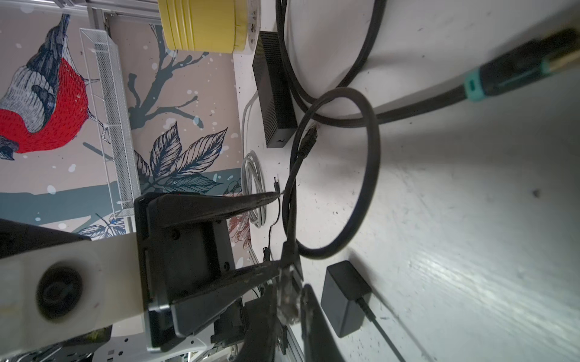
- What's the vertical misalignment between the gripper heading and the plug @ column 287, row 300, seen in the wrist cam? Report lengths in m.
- down: 0.003 metres
